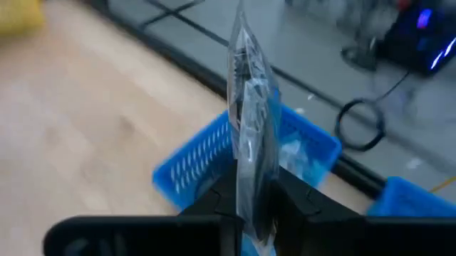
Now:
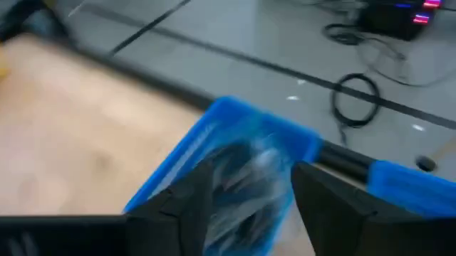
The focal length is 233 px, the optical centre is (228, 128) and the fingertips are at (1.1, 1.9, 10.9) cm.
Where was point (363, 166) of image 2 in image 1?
[375, 181]
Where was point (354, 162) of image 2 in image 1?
[368, 177]
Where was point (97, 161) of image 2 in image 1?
[121, 125]
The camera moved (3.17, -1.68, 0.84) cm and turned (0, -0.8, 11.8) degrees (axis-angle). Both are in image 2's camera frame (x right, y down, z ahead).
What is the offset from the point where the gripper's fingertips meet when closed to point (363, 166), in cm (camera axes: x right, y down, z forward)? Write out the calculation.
In image 1: (375, 181)
Lens distortion: small
With the camera's turn undone = (375, 181) rotated by (0, 0.8, -11.8) degrees = (387, 150)
Parallax in x = 387 - 363 = 24 px
Pixels from centre = 387 - 228 = 159 px
Depth = (focal length * move right - pixels from centre * move ahead) / parallax = (233 * 3.17 - 159 * 0.84) / 24 = (738.61 - 133.56) / 24 = 605.05 / 24 = 25.2 cm
Right of the camera: about 14.9 cm
Down from the camera: about 4.2 cm
Offset = (right, down, depth) - fingertips = (14.9, 4.2, 25.2) - (1.1, 1.9, 10.9) = (13.8, 2.3, 14.3) cm
Between the fingers? no
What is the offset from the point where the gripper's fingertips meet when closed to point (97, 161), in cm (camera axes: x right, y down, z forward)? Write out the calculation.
In image 1: (121, 125)
Lens distortion: small
With the camera's turn undone = (121, 125) rotated by (0, 0.8, -11.8) degrees = (127, 146)
Parallax in x = 127 - 97 = 30 px
Pixels from centre = 127 - 228 = -101 px
Depth = (focal length * move right - pixels from centre * move ahead) / parallax = (233 * 3.17 - (-101) * 0.84) / 30 = (738.61 - (-84.84)) / 30 = 823.45 / 30 = 27.4 cm
Right of the camera: about -15.5 cm
Down from the camera: about 4.0 cm
Offset = (right, down, depth) - fingertips = (-15.5, 4.0, 27.4) - (1.1, 1.9, 10.9) = (-16.6, 2.1, 16.5) cm
Between the fingers? no
